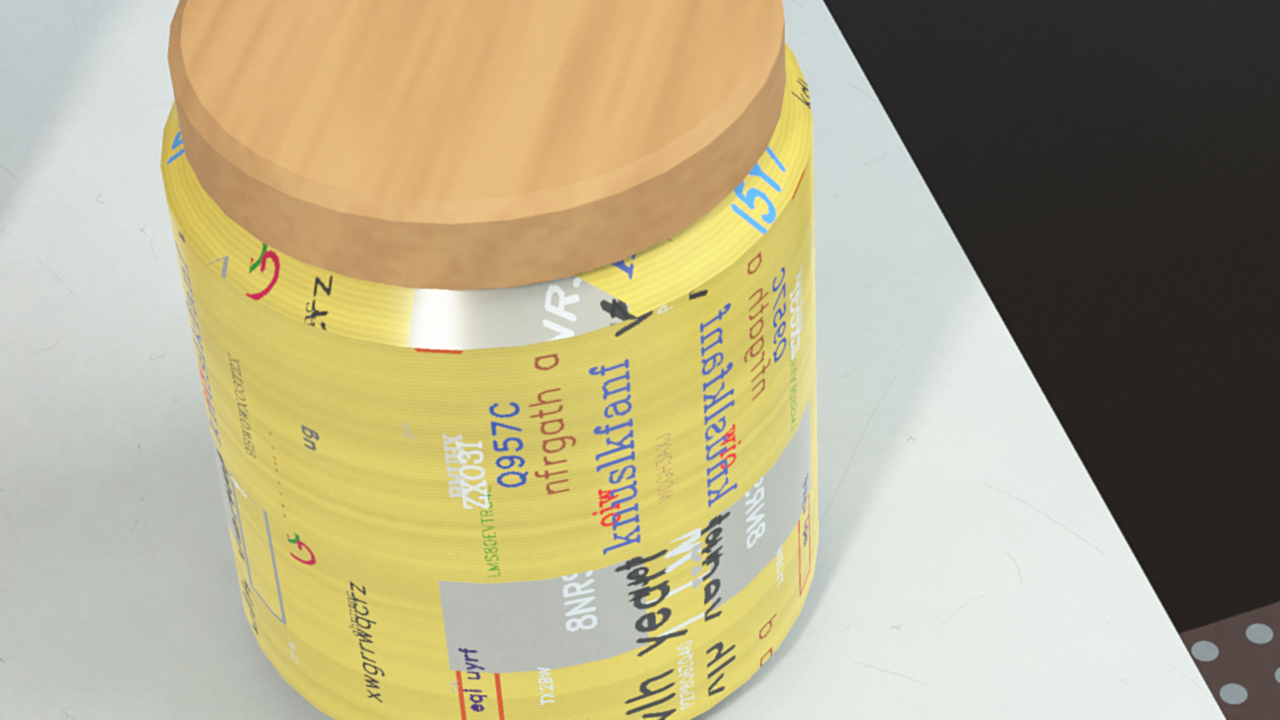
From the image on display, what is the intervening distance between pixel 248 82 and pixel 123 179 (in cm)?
16.1

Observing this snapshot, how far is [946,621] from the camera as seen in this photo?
0.50m

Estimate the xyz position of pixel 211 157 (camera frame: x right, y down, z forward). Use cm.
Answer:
(-5.5, -2.6, 42.4)

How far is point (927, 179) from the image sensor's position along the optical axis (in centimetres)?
123.7

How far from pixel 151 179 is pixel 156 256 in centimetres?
2.1

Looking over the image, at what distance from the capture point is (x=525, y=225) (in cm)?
41.0

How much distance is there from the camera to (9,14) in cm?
62.0

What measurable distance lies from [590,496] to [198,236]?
6.2 centimetres

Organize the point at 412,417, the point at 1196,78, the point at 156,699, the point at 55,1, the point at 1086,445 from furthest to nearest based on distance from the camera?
the point at 1086,445 > the point at 1196,78 > the point at 55,1 > the point at 156,699 > the point at 412,417

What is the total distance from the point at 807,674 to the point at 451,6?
11.9cm

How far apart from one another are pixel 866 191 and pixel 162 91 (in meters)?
0.13

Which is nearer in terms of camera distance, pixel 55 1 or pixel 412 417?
pixel 412 417

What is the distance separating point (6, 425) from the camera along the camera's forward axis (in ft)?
1.77

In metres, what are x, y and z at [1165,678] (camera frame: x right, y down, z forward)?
(0.078, 0.047, 0.489)

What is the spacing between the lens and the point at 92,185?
0.58m

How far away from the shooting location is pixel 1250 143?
128.7cm

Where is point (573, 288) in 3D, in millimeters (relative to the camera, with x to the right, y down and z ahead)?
(-8, -9, 420)

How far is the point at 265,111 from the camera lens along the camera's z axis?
0.42 meters

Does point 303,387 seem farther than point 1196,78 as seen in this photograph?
No

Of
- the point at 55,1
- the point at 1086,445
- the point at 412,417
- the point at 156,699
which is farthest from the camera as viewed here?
the point at 1086,445

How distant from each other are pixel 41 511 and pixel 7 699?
0.04m

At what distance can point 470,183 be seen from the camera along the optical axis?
1.349 ft
